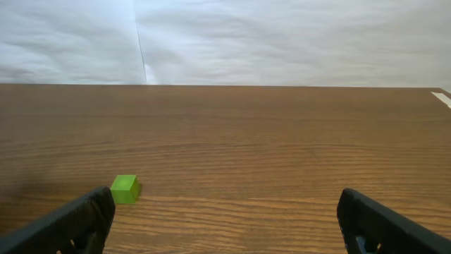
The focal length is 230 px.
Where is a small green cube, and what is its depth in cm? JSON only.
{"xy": [124, 188], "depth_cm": 28.8}
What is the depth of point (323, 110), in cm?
51.4
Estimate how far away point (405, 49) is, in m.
0.571
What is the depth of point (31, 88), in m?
0.618
